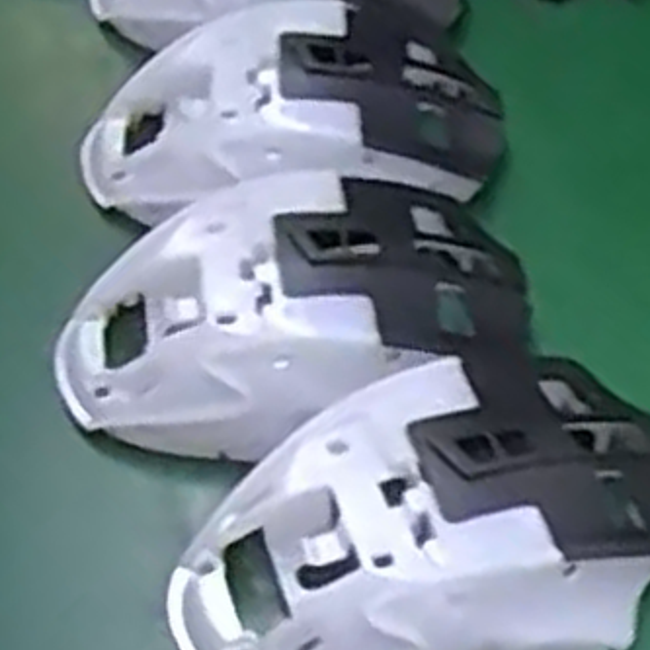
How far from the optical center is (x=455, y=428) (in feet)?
0.982

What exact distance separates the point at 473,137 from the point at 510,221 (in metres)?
0.026

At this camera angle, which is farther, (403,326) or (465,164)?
(465,164)

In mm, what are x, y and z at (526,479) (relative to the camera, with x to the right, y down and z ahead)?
(42, 32, 294)

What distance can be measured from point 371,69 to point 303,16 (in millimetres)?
27

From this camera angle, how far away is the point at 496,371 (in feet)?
1.036

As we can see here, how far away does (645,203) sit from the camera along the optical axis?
1.241 ft

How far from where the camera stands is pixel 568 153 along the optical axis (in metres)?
0.387

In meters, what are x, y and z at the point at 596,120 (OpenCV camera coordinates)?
(0.078, -0.059, 0.394)

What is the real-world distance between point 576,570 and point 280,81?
0.148 metres

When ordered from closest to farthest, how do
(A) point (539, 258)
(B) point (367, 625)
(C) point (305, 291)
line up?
(B) point (367, 625) → (C) point (305, 291) → (A) point (539, 258)

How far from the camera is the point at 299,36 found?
14.55 inches

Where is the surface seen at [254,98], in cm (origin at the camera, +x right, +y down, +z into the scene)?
(-1.9, -6.0, 36.3)

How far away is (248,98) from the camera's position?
0.363 m

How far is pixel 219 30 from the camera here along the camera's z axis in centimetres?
37.8

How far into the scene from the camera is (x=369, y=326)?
0.323 m

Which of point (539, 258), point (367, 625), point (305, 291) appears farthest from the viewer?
point (539, 258)

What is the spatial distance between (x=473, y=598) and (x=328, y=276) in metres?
0.083

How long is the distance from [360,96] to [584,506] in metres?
0.127

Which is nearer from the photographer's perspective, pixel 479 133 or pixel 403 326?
pixel 403 326

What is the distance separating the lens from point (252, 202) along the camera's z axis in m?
0.340

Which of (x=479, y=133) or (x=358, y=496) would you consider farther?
(x=479, y=133)

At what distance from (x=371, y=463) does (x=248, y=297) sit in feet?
0.171
